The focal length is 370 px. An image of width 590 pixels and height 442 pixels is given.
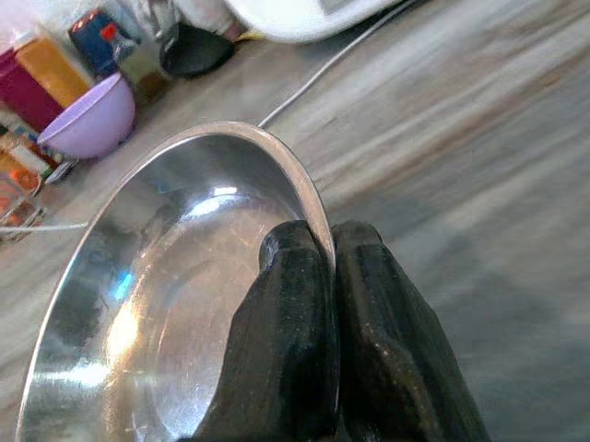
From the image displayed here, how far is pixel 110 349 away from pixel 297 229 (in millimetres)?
135

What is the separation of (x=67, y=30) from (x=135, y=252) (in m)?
0.490

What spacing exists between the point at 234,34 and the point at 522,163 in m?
0.439

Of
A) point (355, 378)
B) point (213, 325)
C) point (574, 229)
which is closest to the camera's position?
point (355, 378)

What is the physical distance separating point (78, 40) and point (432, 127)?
1.756ft

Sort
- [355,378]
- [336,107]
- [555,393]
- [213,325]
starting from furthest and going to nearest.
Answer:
[336,107]
[213,325]
[555,393]
[355,378]

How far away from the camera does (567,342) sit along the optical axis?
9.0 cm

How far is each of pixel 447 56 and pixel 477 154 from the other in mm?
88

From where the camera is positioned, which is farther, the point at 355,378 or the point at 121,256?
the point at 121,256

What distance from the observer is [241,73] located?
0.389 meters

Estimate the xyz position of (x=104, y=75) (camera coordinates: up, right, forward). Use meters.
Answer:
(0.198, -0.269, 0.529)

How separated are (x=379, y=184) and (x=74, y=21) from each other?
1.802 feet

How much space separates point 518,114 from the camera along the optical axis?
5.89 inches

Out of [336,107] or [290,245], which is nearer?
[290,245]

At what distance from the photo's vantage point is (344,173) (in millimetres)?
182

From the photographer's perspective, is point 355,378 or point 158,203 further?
point 158,203

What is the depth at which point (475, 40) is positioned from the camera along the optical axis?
203 mm

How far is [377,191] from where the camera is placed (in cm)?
16.2

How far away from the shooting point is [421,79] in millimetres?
204

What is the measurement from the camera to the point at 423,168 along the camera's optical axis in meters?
0.157

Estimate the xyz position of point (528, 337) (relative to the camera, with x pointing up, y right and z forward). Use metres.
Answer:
(-0.031, 0.060, 0.095)

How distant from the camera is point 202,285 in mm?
161

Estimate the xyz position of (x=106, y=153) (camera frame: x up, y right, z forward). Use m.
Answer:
(0.077, -0.233, 0.463)
